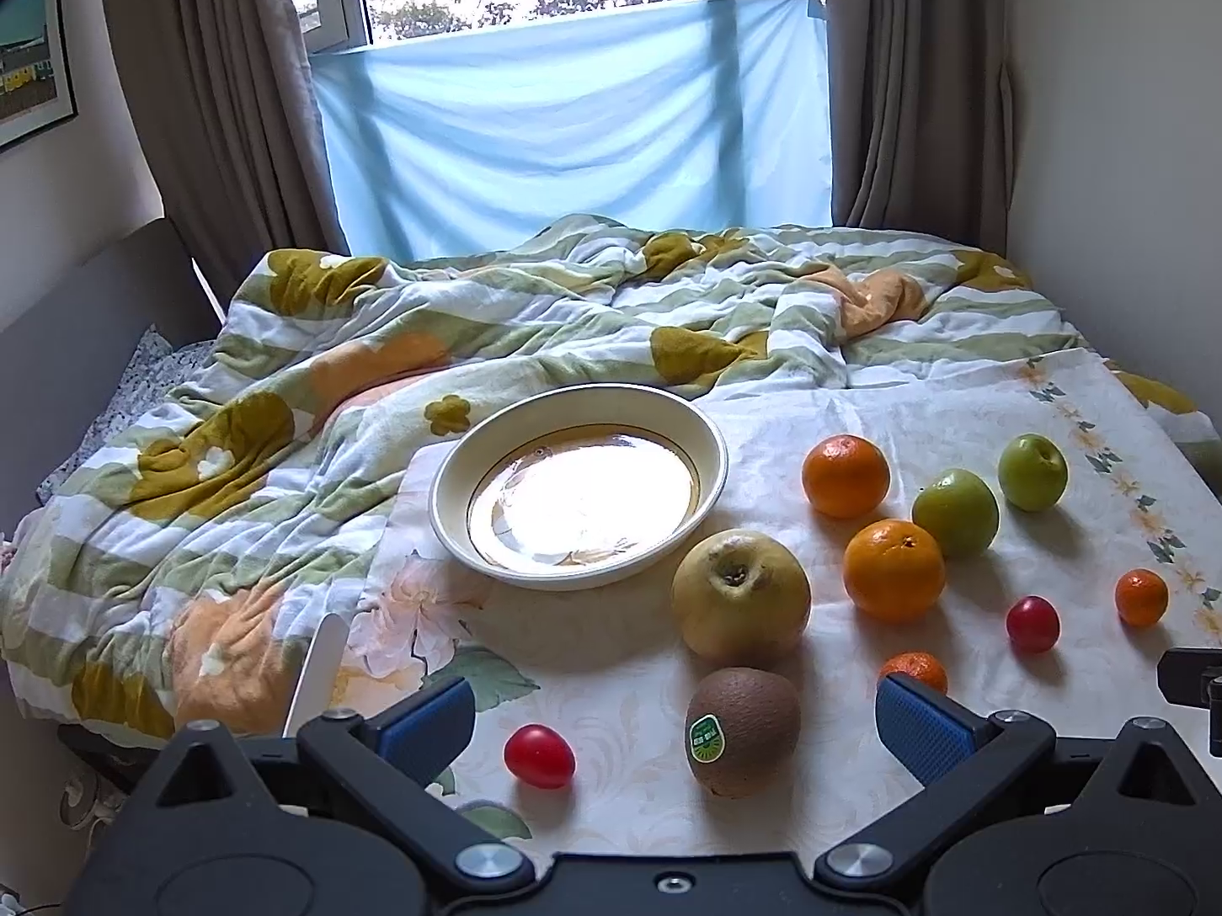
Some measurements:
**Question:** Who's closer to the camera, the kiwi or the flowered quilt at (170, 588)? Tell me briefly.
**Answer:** That would be the kiwi.

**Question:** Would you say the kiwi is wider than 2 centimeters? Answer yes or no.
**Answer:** yes

